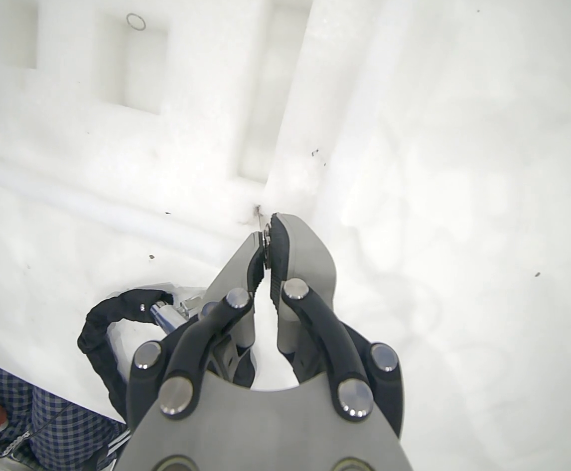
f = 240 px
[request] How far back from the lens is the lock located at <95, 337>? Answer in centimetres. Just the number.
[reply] 22.8
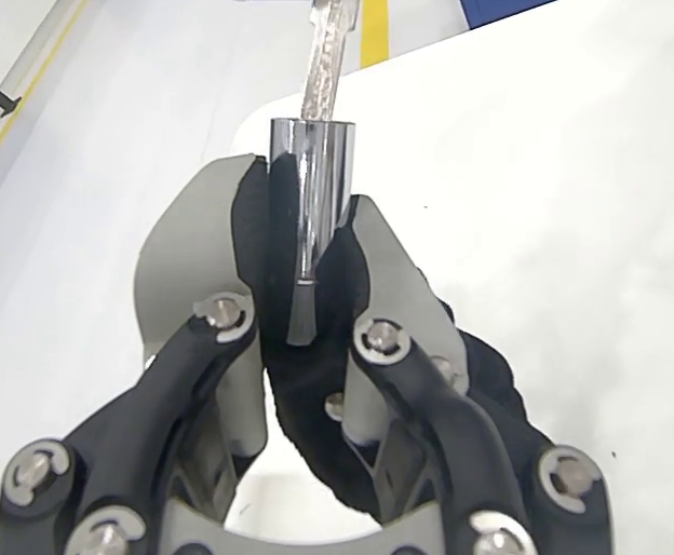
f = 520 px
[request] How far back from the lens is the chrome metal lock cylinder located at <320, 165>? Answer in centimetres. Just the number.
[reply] 10.2
